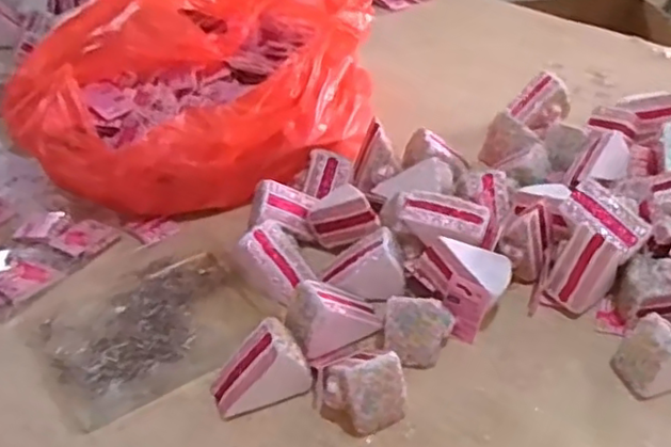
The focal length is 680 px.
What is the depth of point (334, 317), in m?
0.638
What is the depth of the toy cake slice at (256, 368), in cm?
61.8
